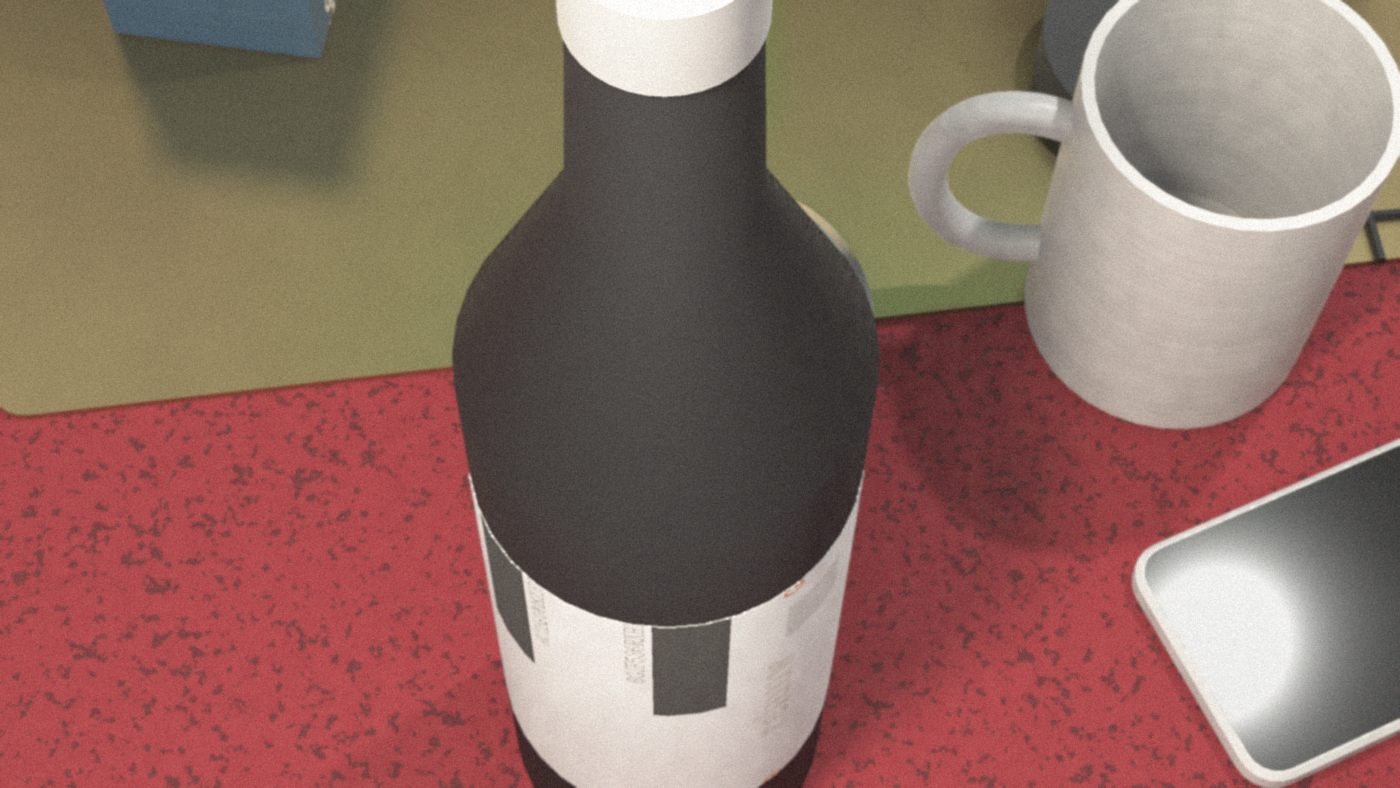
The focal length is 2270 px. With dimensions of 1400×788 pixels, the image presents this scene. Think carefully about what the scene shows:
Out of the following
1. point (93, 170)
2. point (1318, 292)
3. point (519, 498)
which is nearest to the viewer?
point (519, 498)

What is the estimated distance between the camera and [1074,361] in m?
0.598

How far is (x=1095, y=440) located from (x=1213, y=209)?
0.079 metres

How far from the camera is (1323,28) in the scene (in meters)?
0.555

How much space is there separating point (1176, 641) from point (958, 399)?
0.088 metres

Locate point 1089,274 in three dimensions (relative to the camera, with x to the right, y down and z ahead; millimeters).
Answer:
(97, -30, 565)

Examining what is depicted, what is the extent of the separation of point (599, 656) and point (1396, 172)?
1.052ft

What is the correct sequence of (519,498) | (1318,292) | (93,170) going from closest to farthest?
(519,498), (1318,292), (93,170)

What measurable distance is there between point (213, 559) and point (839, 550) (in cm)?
21.6

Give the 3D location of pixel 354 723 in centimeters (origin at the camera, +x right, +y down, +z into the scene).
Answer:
(-8.6, 8.2, 56.6)

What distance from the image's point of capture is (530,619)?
442 mm

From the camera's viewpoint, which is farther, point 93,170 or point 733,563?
point 93,170

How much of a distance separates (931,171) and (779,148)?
0.083m

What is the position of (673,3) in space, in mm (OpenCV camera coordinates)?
(-3, -51, 296)

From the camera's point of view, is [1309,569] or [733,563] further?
[1309,569]

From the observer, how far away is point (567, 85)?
32.6cm

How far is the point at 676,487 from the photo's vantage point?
37.8 cm

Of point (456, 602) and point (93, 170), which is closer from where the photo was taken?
point (456, 602)

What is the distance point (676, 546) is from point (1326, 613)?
250 mm

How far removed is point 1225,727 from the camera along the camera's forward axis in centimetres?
56.0

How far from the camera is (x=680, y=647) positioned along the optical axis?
427mm

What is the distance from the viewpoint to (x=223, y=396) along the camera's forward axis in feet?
1.996

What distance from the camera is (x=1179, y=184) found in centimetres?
63.2
